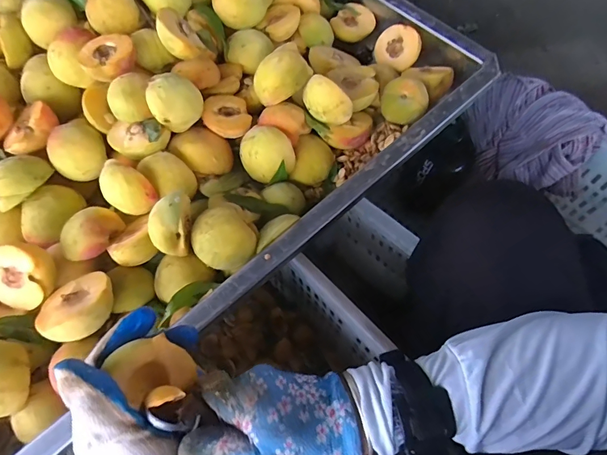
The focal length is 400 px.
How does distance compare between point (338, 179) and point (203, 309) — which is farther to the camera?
point (338, 179)

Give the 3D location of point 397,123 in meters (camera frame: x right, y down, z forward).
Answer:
(0.110, -0.122, 0.474)

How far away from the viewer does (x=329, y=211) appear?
0.40 meters

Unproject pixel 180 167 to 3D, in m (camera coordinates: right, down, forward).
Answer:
(-0.127, -0.062, 0.418)

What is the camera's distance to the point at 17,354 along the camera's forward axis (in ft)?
1.14

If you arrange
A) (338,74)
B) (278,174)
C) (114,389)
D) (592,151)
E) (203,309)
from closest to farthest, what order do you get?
(114,389) < (203,309) < (278,174) < (338,74) < (592,151)

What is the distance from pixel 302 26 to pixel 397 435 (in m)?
0.47

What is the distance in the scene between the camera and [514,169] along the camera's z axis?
688mm

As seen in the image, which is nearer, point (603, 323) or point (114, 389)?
point (114, 389)

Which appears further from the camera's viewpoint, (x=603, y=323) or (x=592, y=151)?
(x=592, y=151)

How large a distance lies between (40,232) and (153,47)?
233 mm

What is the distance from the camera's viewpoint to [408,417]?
0.27m

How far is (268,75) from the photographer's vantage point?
1.424 ft

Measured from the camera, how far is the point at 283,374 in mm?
295

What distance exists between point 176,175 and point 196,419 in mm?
243

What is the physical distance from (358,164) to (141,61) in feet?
0.88

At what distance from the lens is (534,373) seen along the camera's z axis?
0.27 metres

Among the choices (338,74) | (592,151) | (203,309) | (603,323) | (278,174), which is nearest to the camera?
(603,323)

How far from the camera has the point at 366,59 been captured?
0.55 metres

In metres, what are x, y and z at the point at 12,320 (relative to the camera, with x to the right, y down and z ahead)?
(-0.268, 0.086, 0.373)

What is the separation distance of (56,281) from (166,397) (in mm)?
213

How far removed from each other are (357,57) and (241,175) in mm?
234

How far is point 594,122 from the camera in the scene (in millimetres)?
610
